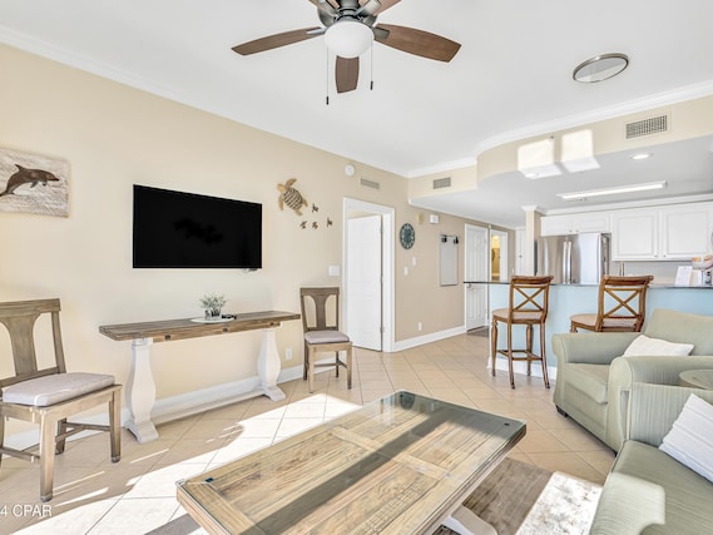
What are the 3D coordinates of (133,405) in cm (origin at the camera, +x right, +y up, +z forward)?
(-155, -96, 254)

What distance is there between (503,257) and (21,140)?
25.4 ft

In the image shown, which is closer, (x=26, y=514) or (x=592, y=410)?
(x=26, y=514)

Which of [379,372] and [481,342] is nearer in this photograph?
[379,372]

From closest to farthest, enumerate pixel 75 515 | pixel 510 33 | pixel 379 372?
pixel 75 515 < pixel 510 33 < pixel 379 372

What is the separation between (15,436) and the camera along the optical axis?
7.61 feet

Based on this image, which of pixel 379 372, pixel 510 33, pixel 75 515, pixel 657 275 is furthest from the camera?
pixel 657 275

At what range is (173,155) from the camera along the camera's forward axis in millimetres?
2998

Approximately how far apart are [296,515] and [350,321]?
14.0ft

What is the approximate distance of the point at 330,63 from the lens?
101 inches

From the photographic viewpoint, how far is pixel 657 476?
4.07 ft

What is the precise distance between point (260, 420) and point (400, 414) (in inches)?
55.5

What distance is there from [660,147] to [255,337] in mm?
4007

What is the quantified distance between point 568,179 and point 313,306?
3226mm

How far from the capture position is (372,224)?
513cm

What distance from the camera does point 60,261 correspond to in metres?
2.47

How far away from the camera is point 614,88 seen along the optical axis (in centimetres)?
283

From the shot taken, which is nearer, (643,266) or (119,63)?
(119,63)

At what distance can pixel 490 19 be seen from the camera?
6.83ft

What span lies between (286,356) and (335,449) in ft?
7.87

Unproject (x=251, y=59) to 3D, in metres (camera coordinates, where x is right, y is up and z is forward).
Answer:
(-0.73, 1.45, 2.52)

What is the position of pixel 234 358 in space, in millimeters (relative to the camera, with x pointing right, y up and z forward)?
(-1133, -857, 3394)

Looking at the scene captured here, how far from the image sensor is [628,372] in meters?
1.89
